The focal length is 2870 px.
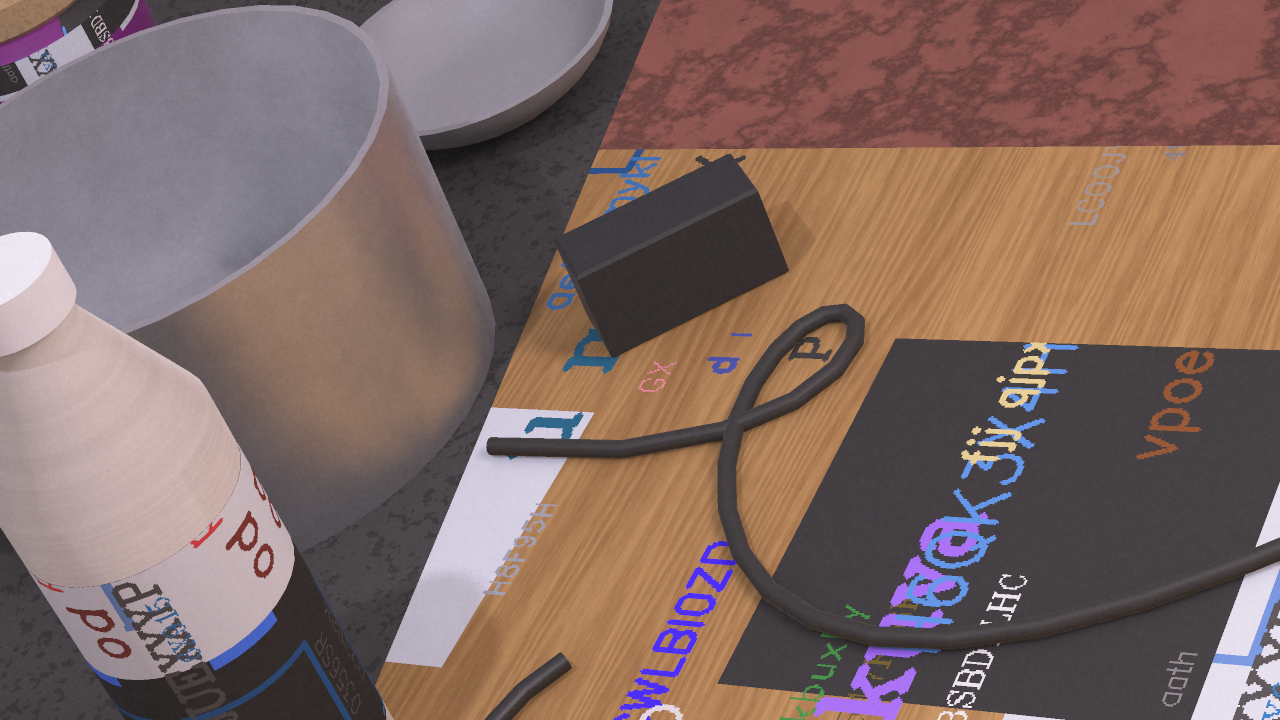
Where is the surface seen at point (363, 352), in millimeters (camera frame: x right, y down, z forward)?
(-80, -2, 833)

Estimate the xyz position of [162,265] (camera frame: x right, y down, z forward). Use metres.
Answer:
(-0.162, -0.032, 0.972)

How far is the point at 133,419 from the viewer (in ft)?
2.21

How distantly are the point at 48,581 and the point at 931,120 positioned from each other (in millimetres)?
1647

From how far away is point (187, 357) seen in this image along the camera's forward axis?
80.2cm

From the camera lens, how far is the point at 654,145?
93.86 inches

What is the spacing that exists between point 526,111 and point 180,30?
11.9cm

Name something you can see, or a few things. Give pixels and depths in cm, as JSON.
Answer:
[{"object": "pot", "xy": [220, 182], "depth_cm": 96.1}, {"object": "bowl", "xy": [485, 60], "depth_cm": 102.6}]

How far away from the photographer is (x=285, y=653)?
715 mm

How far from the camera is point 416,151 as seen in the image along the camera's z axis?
0.86m

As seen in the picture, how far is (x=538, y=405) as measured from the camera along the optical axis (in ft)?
2.85

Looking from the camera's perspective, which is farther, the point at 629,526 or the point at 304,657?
the point at 629,526

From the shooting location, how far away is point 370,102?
907mm

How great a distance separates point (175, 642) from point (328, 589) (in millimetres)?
138

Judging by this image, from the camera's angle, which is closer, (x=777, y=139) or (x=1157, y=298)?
(x=1157, y=298)

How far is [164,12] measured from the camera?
1148 millimetres

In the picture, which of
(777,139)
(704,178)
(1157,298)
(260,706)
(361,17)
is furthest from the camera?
(777,139)

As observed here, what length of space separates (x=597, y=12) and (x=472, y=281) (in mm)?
153
